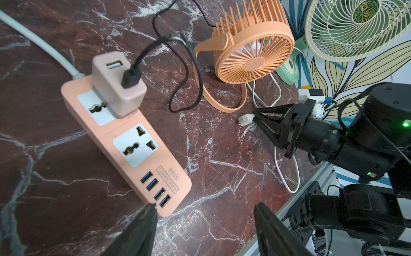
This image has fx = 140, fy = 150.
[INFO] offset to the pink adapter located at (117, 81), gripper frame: left 7.0 centimetres / up 6.7 centimetres / forward 5.7 centimetres
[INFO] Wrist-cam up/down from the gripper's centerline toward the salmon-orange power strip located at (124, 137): up
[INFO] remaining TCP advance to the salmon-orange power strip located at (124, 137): 6.6 centimetres
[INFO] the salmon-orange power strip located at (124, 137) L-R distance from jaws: left 8.3 centimetres
